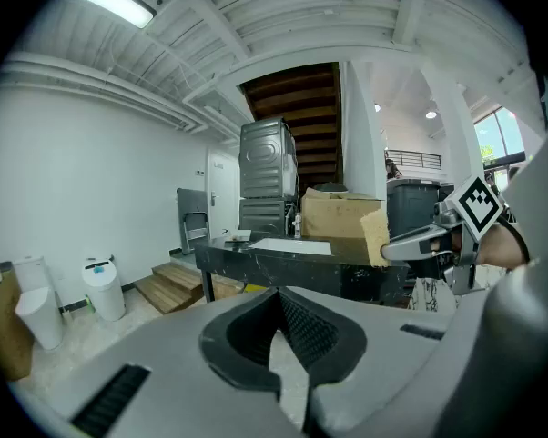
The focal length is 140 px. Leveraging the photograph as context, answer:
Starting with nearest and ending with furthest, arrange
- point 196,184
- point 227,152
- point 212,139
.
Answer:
point 196,184 → point 212,139 → point 227,152

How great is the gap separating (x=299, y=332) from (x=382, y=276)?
20.53 inches

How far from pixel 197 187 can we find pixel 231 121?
1.422 meters

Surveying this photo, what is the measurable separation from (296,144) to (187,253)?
265.5 centimetres

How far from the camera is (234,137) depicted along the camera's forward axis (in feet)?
9.099

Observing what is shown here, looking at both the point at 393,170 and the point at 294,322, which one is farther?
the point at 393,170

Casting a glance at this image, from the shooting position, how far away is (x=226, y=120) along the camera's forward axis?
2051 millimetres

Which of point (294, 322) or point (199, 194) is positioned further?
point (199, 194)

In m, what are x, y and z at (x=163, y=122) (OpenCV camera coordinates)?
(-1.827, -1.614, 1.632)

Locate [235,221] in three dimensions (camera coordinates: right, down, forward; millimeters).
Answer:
(-1068, 62, 3717)

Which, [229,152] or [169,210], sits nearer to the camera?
[169,210]

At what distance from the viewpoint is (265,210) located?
1.364m

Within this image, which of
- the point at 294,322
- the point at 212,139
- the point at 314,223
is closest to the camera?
the point at 294,322

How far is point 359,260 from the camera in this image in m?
0.479

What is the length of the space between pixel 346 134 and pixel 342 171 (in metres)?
0.884

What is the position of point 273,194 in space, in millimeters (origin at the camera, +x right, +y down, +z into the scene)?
(-4, -243, 1319)

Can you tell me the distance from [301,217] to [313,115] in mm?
1689

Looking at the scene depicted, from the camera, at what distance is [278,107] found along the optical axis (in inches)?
67.48

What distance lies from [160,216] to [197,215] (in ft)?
2.051

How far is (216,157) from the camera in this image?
2946mm

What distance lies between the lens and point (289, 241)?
35.14 inches

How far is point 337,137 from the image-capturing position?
6.218 ft

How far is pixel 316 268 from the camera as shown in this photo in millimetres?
490
